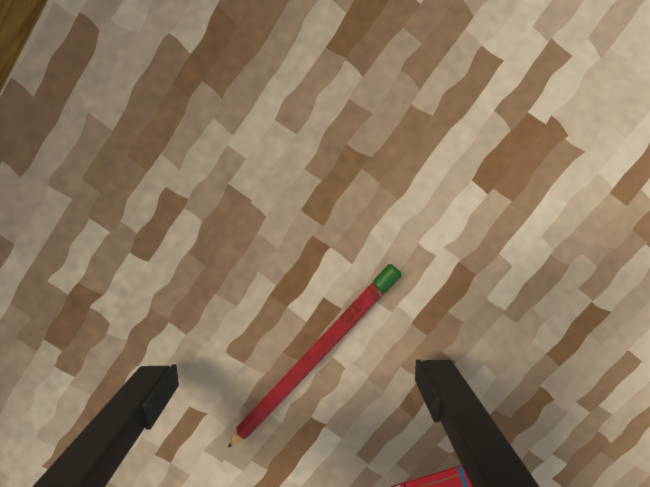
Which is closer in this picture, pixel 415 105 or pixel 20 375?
pixel 415 105

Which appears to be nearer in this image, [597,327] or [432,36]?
[432,36]

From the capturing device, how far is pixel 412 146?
0.143 metres

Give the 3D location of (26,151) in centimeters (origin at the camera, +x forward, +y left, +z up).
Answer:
(14.1, 12.3, 3.8)

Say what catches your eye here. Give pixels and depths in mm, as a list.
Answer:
- pencil [317, 352]: 153 mm

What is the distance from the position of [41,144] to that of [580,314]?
24.7 cm

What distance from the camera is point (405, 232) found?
150mm

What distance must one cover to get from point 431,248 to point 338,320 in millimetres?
52

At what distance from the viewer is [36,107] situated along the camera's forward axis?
0.138 meters

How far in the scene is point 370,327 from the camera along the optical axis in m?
0.159

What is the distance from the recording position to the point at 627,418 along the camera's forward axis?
6.72 inches

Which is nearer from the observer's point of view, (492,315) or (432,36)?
(432,36)

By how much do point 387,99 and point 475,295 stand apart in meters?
0.095

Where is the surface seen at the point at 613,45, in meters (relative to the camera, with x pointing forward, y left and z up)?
(0.137, -0.115, 0.079)

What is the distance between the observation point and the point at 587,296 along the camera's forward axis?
6.20 inches

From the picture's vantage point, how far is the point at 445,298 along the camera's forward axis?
0.514 ft

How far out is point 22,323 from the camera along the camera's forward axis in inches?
6.13

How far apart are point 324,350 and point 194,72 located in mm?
128
